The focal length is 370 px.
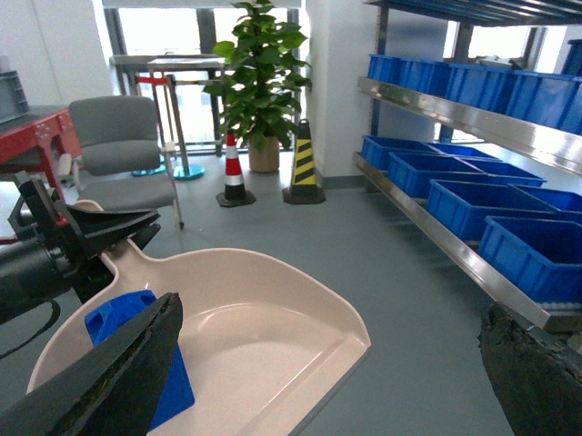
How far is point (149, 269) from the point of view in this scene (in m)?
0.31

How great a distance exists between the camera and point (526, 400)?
85 mm

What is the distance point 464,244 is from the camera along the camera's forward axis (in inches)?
60.52

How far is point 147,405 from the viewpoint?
0.08m

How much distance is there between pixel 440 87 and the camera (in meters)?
1.71

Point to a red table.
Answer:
[32,136]

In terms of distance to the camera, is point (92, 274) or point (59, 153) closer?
point (92, 274)

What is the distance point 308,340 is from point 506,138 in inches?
48.58

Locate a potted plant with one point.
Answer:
[259, 82]

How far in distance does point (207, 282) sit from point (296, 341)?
94 millimetres

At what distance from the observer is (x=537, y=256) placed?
120.6 cm

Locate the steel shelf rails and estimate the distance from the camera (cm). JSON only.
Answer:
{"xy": [455, 113], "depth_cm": 150.5}

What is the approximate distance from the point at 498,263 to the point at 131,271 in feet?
4.65

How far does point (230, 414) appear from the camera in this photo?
25.3 cm

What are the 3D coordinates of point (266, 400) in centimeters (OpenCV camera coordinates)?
(-2.2, 12.6, 26.2)

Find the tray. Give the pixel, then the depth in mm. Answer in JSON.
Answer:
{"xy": [274, 313], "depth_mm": 323}

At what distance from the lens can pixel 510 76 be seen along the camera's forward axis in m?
1.27

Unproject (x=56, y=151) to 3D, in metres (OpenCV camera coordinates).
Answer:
(-1.331, -0.419, 2.003)

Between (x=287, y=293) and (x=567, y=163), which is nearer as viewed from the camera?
(x=287, y=293)

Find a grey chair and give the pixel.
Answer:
(119,154)

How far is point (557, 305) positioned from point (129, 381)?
146.8 cm

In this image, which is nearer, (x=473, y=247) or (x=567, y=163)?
(x=567, y=163)
